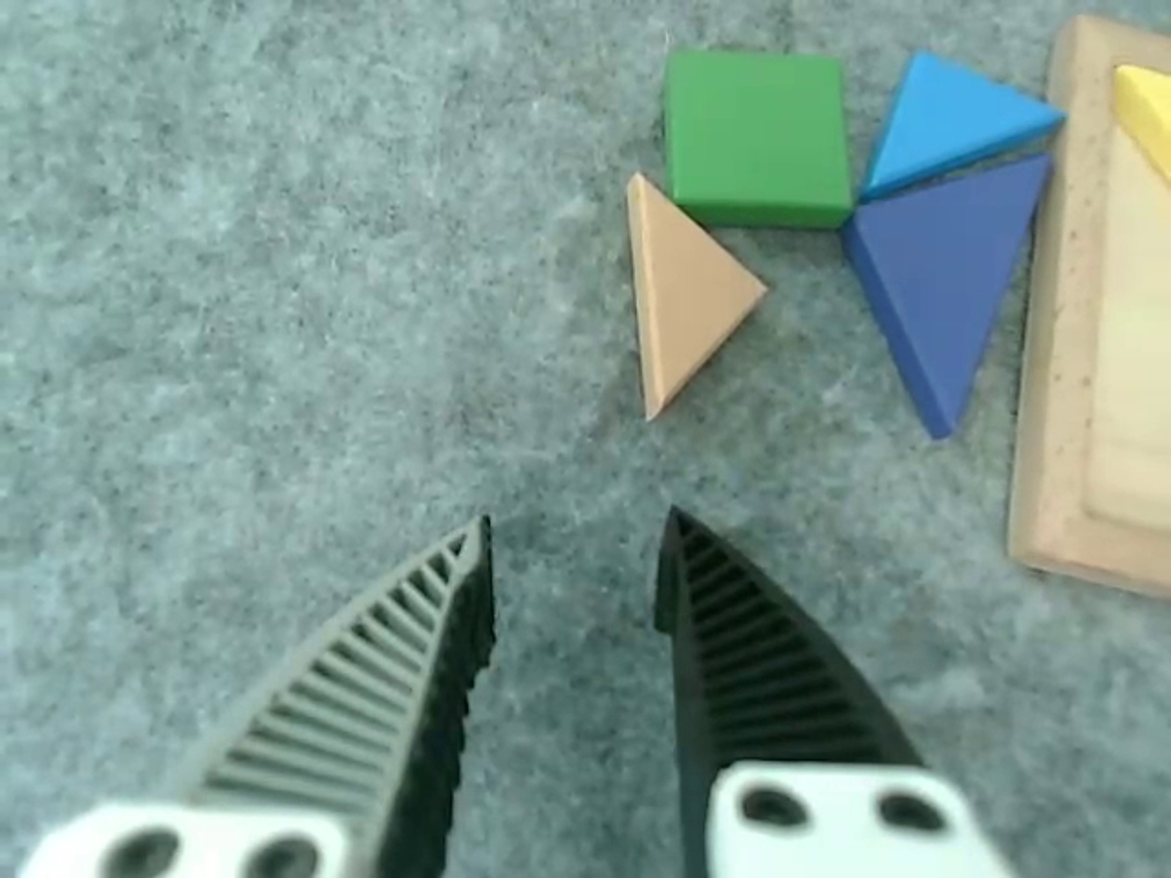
Given the light blue triangle at pixel [954, 117], is the tan triangle at pixel [698, 293] left or right of it in the image?
1: left
2: right
1: left

Would a 6 cm gap between the fingers be too small for the green square at pixel [758, 156]?
1: No
2: Yes
1: No

In comparison with the tan triangle at pixel [698, 293], is the dark blue triangle at pixel [928, 251] positioned left or right in the photo?
1: right
2: left
1: right

